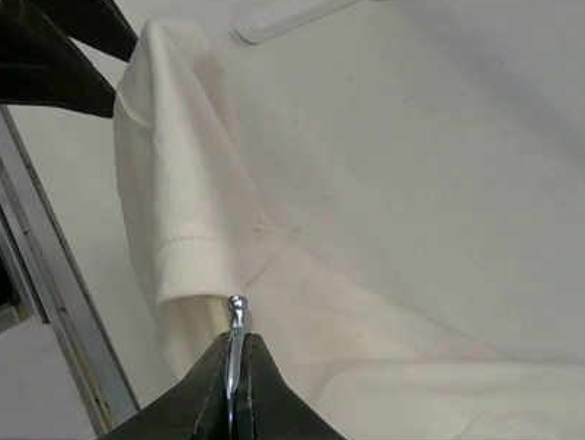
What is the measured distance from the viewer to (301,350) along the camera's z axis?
18.88 inches

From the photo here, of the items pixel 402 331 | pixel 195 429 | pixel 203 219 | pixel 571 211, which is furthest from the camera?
pixel 571 211

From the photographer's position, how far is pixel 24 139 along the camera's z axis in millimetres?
614

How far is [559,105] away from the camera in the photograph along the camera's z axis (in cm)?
62.4

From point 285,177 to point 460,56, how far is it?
246 mm

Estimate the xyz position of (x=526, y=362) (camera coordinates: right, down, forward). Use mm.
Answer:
(190, 116, 463)

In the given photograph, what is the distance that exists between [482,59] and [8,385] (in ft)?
1.93

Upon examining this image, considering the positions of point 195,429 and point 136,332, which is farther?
point 136,332

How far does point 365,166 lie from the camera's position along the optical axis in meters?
0.59

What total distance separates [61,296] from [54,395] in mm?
99

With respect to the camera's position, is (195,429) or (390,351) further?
(390,351)

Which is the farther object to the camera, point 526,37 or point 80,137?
point 526,37

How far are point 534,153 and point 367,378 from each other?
298 mm

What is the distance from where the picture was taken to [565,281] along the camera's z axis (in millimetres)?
529

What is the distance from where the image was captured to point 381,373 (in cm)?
46.5

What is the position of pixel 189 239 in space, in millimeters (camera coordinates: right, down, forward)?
(-37, 7, 202)

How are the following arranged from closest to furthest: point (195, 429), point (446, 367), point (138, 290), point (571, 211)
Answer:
point (195, 429) < point (446, 367) < point (138, 290) < point (571, 211)

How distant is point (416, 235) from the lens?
55.4 cm

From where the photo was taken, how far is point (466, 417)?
0.45m

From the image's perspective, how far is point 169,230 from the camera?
0.665 ft

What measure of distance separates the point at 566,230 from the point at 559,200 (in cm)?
3.3

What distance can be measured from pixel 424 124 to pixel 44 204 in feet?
1.33

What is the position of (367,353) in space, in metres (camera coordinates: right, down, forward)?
(0.063, 0.113, 0.477)
